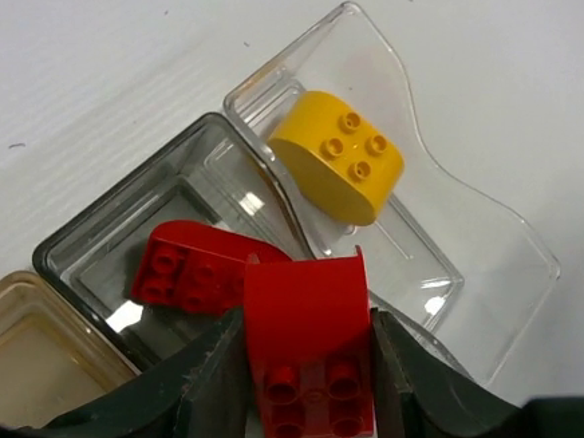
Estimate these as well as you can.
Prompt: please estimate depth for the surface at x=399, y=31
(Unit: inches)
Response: ~12.4 in

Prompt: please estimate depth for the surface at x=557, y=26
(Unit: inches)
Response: ~14.7 in

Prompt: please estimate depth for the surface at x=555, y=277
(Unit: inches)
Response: ~12.9 in

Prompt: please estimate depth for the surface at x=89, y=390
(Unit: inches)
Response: ~8.4 in

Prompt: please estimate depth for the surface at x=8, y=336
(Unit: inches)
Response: ~8.2 in

